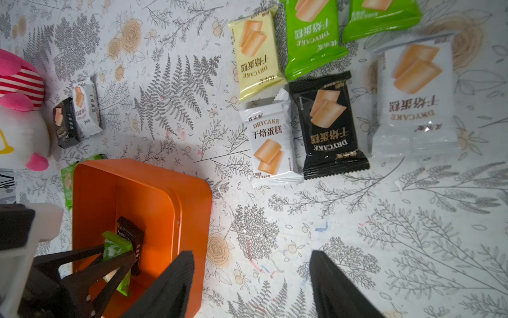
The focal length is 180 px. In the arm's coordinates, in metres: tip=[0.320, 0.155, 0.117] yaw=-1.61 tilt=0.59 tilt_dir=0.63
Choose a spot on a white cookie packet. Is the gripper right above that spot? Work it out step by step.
White cookie packet: pixel (417, 129)
Going straight down, the gripper lands at: (289, 208)
Offset right in the image: about 0.100 m
Offset up in the image: about 0.073 m
Image right, in the arm's axes = (cos(yaw), sin(yaw)) = (cos(-1.61), sin(-1.61)) = (-0.039, -0.999)
Image up, in the arm's axes = (-sin(yaw), cos(yaw)) = (0.999, -0.039)
Move = offset right * image right + offset up * image up = 0.100 * (-0.039, -0.999) + 0.073 * (0.999, -0.039) = (0.069, -0.103) m
New position = tip + move = (0.320, 0.155) + (0.069, -0.103) = (0.389, 0.052) m
Distance to move = sqrt(0.069^2 + (-0.103)^2) = 0.124 m
Lined up (within 0.02 m)? 0.124 >= 0.02, so no
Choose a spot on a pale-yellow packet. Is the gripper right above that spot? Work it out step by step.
Pale-yellow packet: pixel (253, 30)
Going straight down, the gripper lands at: (289, 208)
Offset right in the image: about -0.035 m
Offset up in the image: about 0.171 m
Image right, in the arm's axes = (cos(yaw), sin(yaw)) = (cos(-1.61), sin(-1.61)) = (-0.039, -0.999)
Image up, in the arm's axes = (-sin(yaw), cos(yaw)) = (0.999, -0.039)
Move = offset right * image right + offset up * image up = -0.035 * (-0.039, -0.999) + 0.171 * (0.999, -0.039) = (0.172, 0.028) m
New position = tip + move = (0.320, 0.155) + (0.172, 0.028) = (0.492, 0.183) m
Distance to move = sqrt(0.172^2 + 0.028^2) = 0.174 m
Lined up (within 0.02 m)? 0.174 >= 0.02, so no
